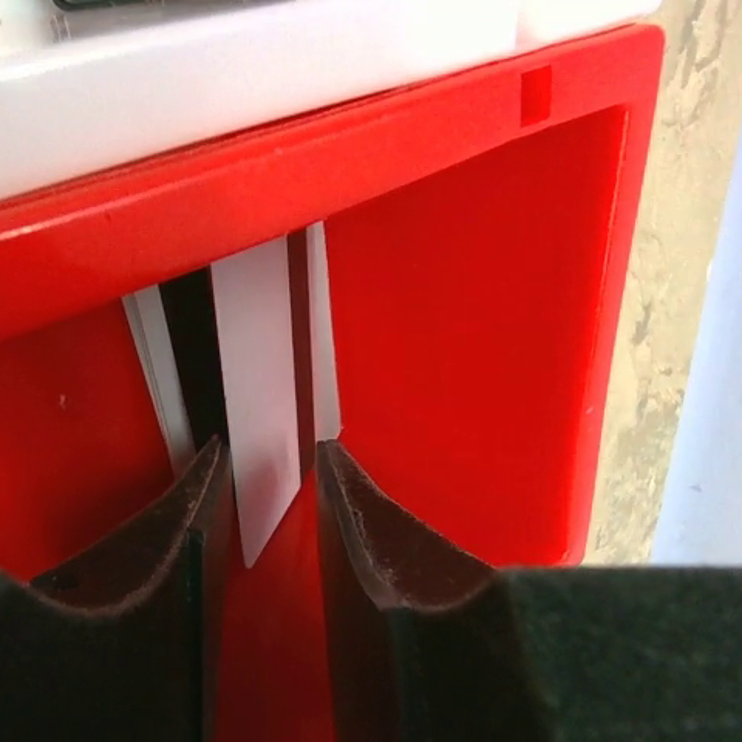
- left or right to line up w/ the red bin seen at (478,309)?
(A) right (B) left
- A
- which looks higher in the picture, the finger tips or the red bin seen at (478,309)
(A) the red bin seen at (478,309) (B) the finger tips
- A
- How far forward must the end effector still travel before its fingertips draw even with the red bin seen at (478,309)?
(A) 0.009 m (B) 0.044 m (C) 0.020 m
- C
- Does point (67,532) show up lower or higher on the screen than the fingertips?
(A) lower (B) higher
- A
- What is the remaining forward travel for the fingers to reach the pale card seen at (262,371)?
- 0.024 m
